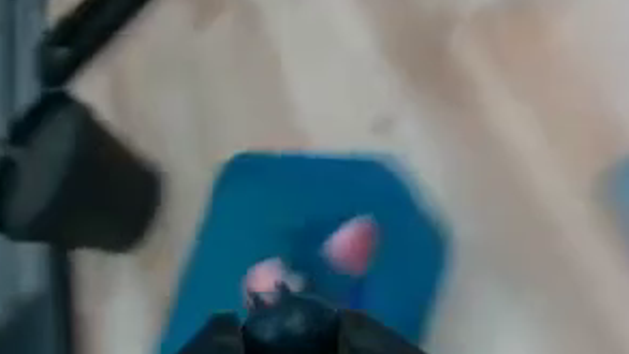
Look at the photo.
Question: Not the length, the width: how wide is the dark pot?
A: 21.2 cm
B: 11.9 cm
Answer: B

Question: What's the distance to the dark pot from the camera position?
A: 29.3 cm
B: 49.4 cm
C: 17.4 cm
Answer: B

